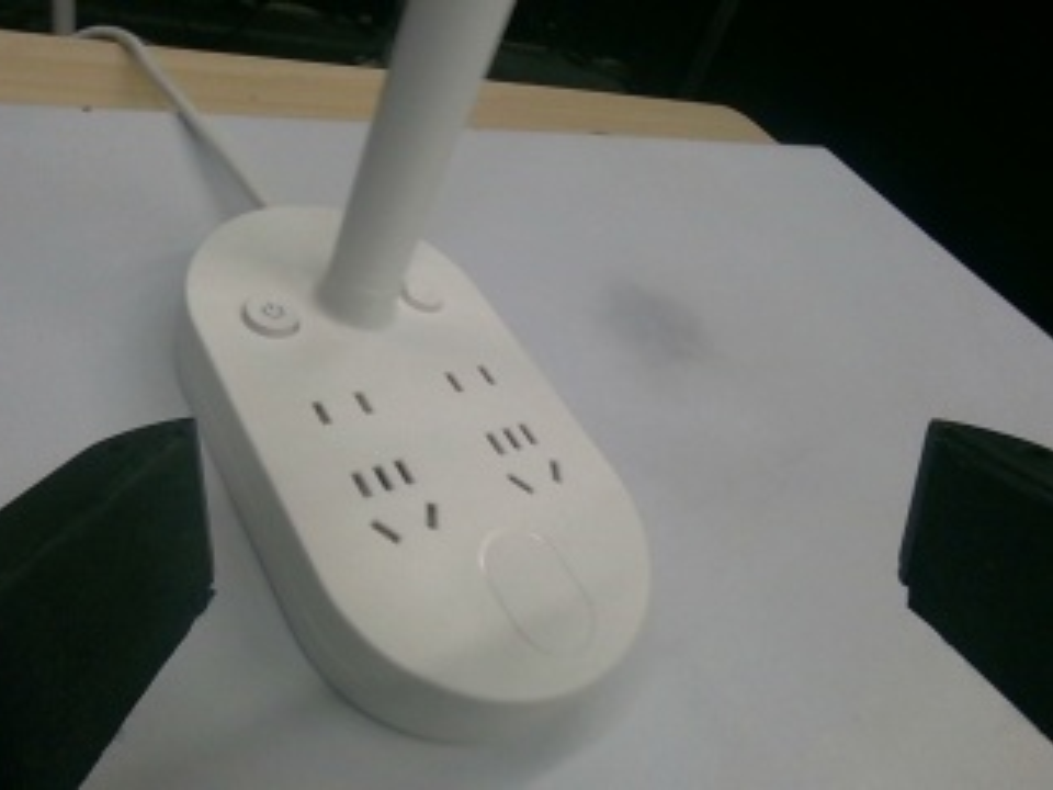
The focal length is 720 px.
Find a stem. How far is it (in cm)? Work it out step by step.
Position in the image: (409, 169)
Endpoints: (368, 137), (445, 166)
Apparent size = sqrt((445 - 368)**2 + (166 - 137)**2) = 82 px
Actual size ~ 2.0 cm
Distance = focal length * actual size / apparent size = 720 * 2.0 / 82 = 17.6 cm
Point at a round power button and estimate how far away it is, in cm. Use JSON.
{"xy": [271, 320], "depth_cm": 20.1}
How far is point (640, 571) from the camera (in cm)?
19.7
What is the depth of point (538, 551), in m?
0.188
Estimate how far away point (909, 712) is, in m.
0.243
